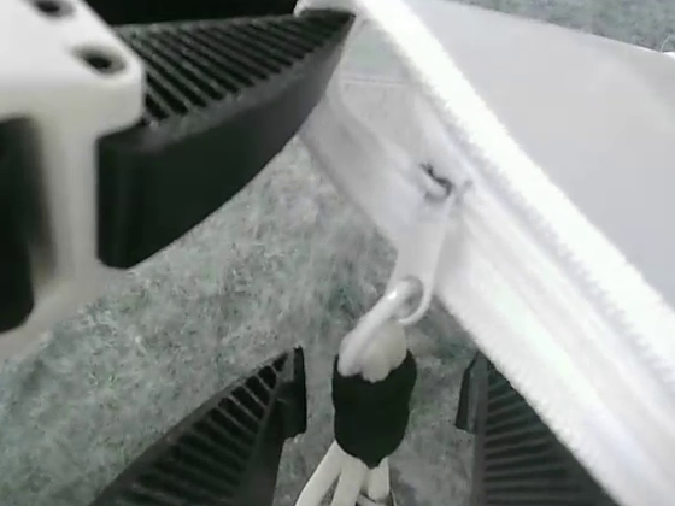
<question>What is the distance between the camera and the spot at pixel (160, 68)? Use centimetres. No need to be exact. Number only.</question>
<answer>8</answer>
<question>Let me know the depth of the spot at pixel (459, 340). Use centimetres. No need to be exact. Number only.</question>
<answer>20</answer>
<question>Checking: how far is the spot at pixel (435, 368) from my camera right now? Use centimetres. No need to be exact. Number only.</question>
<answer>19</answer>
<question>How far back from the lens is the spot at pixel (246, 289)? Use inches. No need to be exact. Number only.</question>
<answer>8</answer>
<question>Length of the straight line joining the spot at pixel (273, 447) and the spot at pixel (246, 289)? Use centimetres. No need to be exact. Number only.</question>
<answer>10</answer>
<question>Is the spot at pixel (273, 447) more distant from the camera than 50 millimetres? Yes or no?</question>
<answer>yes</answer>
